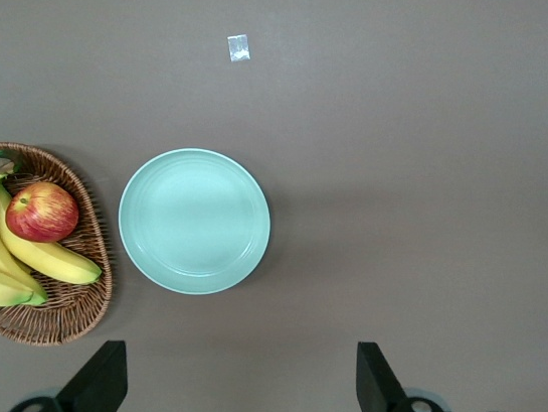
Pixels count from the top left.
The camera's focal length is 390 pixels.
Relative to my gripper, is the plate at (194,211) on the left or the right?
Answer: left
What is the lateral distance, with direction, from the gripper tips to the apple at (41,214)? Round it.
Answer: left: 26 cm
What advance is still needed to bring the fingertips level with the apple at (41,214)? Round it.
Answer: ~30 cm
Tell me whether the hand should shift up or down, as the wrist camera sees it, to point at the apple at (41,214).
Answer: up
